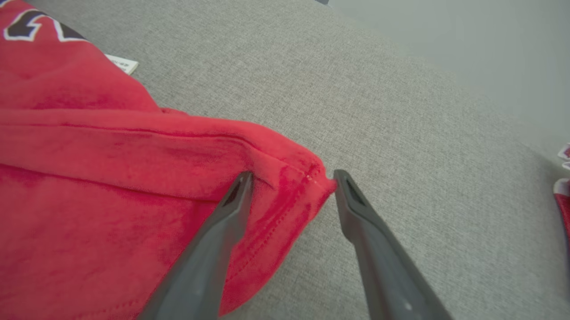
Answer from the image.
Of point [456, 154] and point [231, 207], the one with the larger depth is point [456, 154].
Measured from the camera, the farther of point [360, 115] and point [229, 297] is point [360, 115].
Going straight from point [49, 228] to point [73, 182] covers 2 centimeters.
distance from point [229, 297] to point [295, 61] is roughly 18 centimeters
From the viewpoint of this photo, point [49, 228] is 9 centimeters away.
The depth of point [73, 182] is 10 centimeters.
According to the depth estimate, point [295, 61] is 19 centimeters from the camera.
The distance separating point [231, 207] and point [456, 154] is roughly 19 centimeters.
